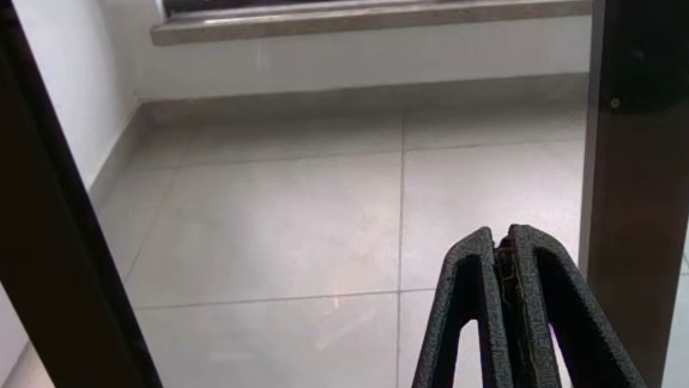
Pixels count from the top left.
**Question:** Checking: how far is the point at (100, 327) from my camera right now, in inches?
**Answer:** 26.0 inches

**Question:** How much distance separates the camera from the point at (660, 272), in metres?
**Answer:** 0.584 metres

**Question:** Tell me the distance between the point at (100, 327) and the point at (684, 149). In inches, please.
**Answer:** 19.0 inches

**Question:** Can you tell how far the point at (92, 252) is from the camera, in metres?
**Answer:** 0.624 metres

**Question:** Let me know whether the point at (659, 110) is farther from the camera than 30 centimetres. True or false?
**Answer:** true

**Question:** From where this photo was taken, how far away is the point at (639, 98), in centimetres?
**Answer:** 50.5 centimetres

